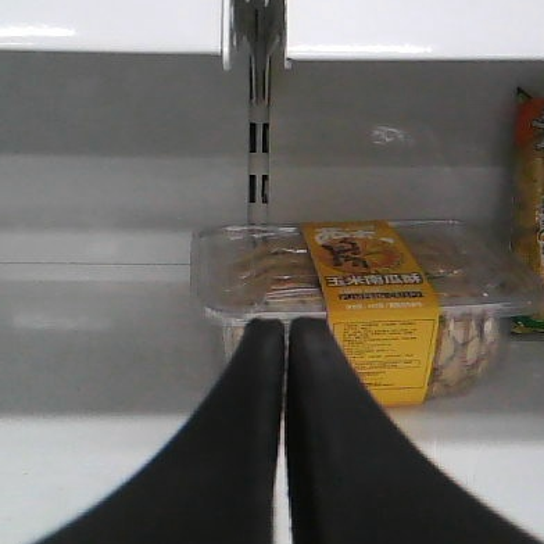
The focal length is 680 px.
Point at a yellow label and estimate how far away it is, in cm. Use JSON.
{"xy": [365, 294], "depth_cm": 44.3}
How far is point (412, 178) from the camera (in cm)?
63.0
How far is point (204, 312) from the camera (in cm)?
44.1
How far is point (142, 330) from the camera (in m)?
0.581
